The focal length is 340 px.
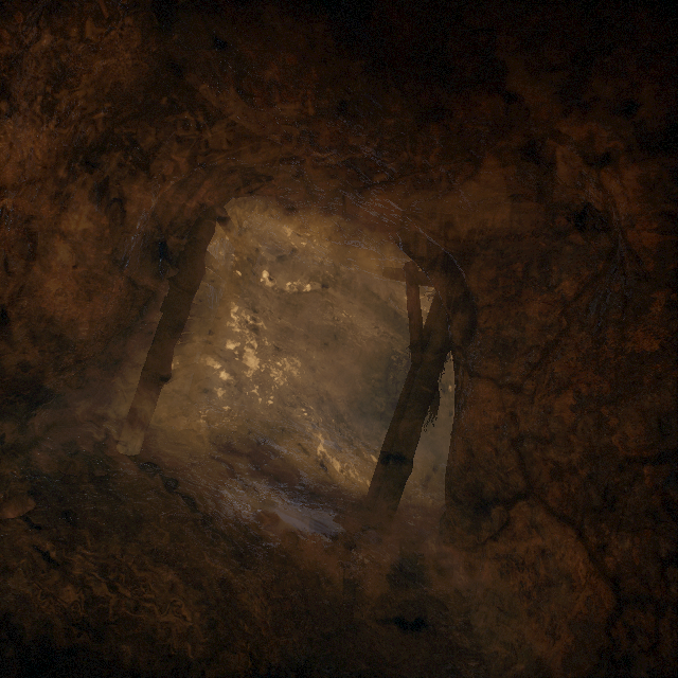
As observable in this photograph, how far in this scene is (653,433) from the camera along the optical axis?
94.3 inches

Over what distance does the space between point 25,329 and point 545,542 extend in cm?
552

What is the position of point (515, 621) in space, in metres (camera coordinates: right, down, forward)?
(1.61, 2.58, 3.10)

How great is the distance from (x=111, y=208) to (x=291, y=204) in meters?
2.91

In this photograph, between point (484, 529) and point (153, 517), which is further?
point (484, 529)

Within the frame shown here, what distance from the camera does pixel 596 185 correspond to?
2.83 m

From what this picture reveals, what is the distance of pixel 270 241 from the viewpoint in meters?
8.77

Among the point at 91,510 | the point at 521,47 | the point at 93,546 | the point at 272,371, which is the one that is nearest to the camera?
the point at 521,47

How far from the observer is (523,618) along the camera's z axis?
9.87ft

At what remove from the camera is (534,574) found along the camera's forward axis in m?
3.13

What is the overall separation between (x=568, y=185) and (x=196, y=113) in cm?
372

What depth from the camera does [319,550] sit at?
4062 millimetres

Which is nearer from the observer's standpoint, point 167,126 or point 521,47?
point 521,47

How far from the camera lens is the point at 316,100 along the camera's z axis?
10.2 feet

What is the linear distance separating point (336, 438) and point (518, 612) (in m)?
6.77

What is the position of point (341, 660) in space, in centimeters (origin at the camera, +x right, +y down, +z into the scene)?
(2, 270, 285)

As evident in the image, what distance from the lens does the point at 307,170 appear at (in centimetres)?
434

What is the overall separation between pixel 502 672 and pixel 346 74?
514 cm

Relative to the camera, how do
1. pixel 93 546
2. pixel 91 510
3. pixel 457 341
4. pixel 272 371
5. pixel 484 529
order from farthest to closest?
pixel 272 371 > pixel 457 341 > pixel 484 529 > pixel 91 510 > pixel 93 546

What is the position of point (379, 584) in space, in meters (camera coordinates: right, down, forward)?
(0.45, 2.72, 3.77)

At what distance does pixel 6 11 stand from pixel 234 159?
85.3 inches

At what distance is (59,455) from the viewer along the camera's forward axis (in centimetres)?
447
